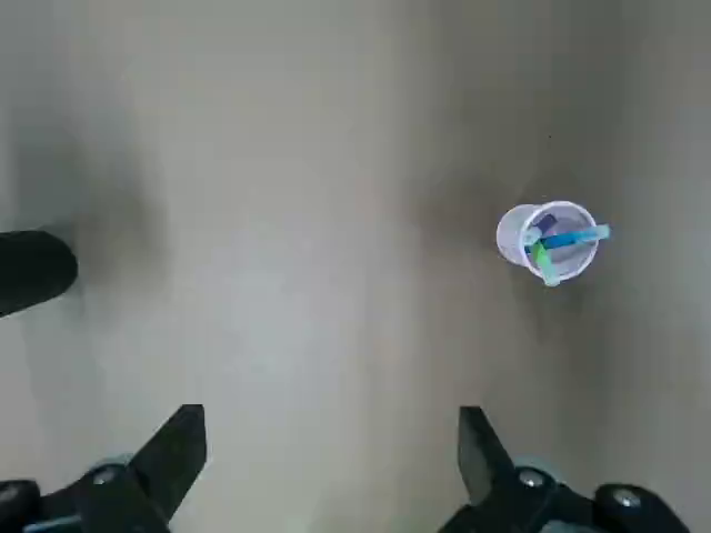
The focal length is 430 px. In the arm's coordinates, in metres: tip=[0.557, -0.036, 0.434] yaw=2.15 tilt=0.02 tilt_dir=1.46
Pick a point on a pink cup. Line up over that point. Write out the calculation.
Pink cup: at (547, 240)
Going straight down, the gripper lands at: (350, 264)
Offset right in the image ≈ 0.240 m
Offset up in the image ≈ 0.036 m
Image right, in the arm's axes = (cos(yaw), sin(yaw)) = (cos(2.15), sin(2.15)) = (-0.547, 0.837)
Image up, in the arm's axes = (-sin(yaw), cos(yaw)) = (-0.837, -0.547)
Move = offset right · image right + offset up · image up = 0.240 · (-0.547, 0.837) + 0.036 · (-0.837, -0.547) = (-0.161, 0.181) m
Goal = tip + move = (0.557, -0.036) + (-0.161, 0.181) = (0.396, 0.145) m
Distance to move = √((-0.161)² + 0.181²) = 0.242 m
Lined up before moving (within 0.02 m)? 0.242 ≥ 0.02, so no
